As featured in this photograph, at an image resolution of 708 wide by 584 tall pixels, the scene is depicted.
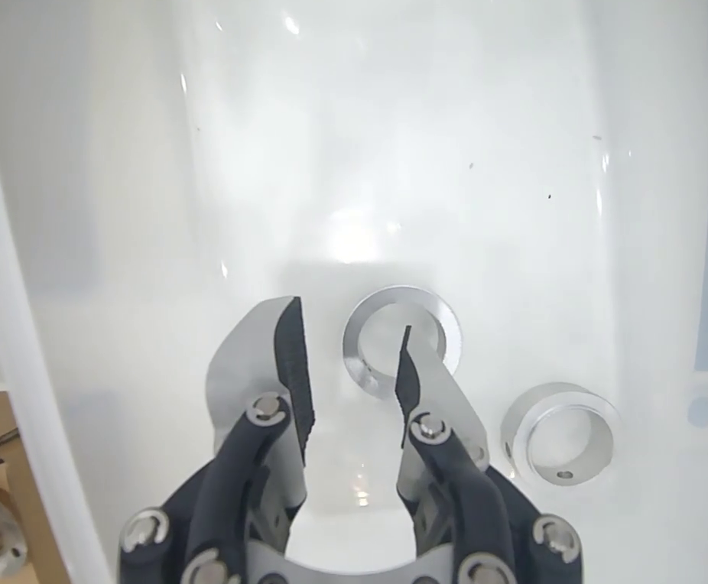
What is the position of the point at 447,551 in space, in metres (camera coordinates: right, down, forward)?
(0.017, 0.046, 0.059)

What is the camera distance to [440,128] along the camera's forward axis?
0.163 metres

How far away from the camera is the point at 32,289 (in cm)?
17.2

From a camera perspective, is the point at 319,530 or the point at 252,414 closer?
the point at 252,414

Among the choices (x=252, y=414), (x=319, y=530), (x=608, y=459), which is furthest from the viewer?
(x=319, y=530)

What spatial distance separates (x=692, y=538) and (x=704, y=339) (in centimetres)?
10.3

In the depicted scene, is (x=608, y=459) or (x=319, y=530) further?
(x=319, y=530)

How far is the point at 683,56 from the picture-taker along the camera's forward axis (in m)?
0.156

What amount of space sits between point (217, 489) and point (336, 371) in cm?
10.1

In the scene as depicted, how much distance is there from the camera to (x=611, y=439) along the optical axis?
0.492 ft

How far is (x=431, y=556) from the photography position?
0.058 meters

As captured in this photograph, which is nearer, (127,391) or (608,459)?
(608,459)

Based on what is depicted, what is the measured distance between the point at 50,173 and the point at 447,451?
20.9cm

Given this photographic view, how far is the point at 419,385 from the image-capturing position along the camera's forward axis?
102 millimetres

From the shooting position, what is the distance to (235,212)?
16.8cm

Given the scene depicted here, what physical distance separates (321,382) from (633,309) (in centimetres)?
14.4

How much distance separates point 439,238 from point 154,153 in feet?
0.436

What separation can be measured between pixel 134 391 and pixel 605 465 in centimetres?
22.2

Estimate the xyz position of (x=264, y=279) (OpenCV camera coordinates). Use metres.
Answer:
(-0.041, -0.006, 0.168)

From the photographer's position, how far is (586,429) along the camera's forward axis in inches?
6.30

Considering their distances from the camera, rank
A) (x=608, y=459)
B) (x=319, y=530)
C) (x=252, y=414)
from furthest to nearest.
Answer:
(x=319, y=530) > (x=608, y=459) > (x=252, y=414)

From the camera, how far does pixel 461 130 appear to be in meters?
0.163

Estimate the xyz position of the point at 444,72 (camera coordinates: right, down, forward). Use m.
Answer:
(0.038, -0.092, 0.162)
